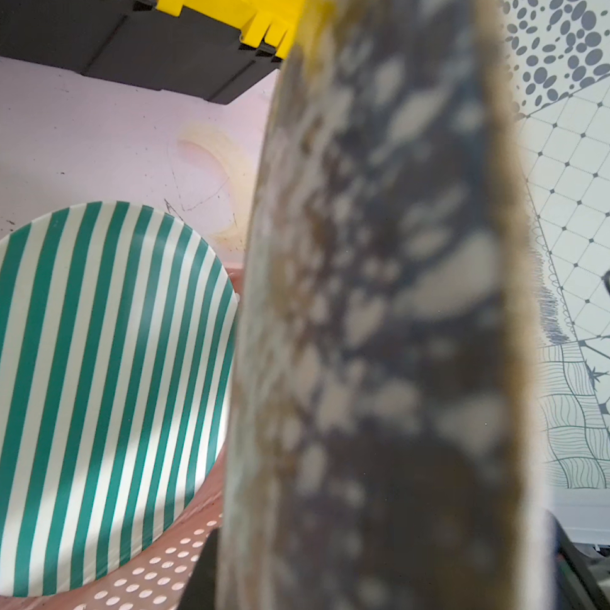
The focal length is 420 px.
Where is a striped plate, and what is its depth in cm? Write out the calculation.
Pixel: (61, 416)
Edge pixels: (44, 594), (81, 205)
Apparent size = sqrt((81 - 44)**2 + (594 - 205)**2) = 391 px
Actual size ~ 23.1 cm
Distance = focal length * actual size / apparent size = 420 * 23.1 / 391 = 24.8 cm
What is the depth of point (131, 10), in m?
0.314
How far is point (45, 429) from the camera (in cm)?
25.7
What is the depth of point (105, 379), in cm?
28.5
